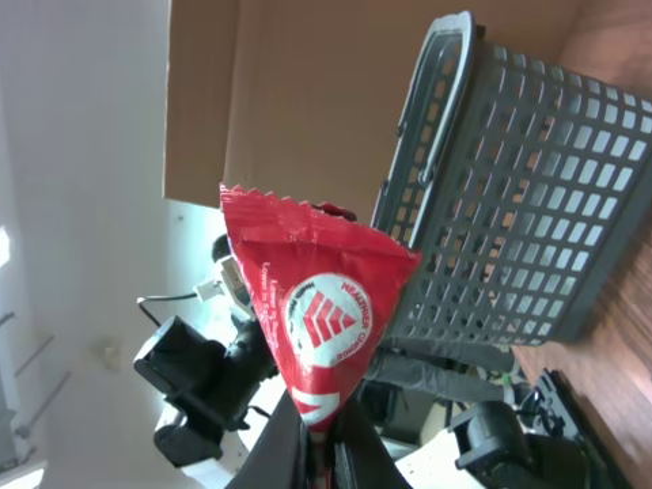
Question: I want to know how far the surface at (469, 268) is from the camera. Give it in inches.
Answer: 22 inches.

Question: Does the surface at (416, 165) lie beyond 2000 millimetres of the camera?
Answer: No.

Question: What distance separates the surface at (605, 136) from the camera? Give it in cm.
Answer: 49 centimetres.

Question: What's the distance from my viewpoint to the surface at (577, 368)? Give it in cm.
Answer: 59 centimetres.

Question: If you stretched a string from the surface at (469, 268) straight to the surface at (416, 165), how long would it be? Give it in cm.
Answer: 26 centimetres.

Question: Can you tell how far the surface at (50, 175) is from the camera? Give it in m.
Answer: 2.87 metres.

